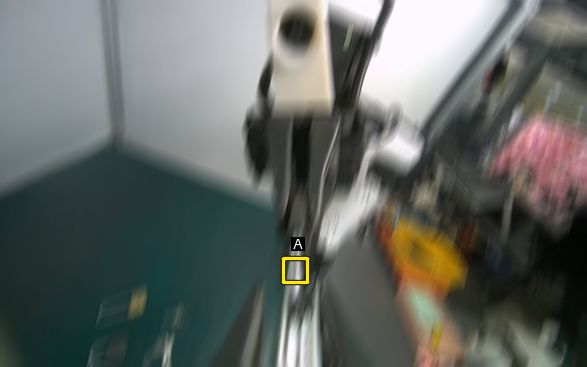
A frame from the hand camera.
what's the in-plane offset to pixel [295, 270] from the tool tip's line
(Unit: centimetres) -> 0.3 right, 1.0 up
